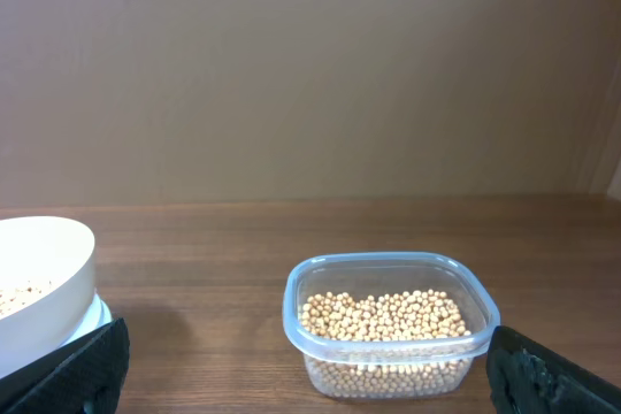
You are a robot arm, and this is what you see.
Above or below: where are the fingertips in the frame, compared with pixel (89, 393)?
above
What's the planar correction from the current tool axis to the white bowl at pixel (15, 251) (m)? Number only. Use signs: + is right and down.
(-0.281, 0.114)
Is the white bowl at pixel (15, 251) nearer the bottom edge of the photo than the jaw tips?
no
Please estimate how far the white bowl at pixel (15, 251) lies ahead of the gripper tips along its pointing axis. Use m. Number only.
0.229
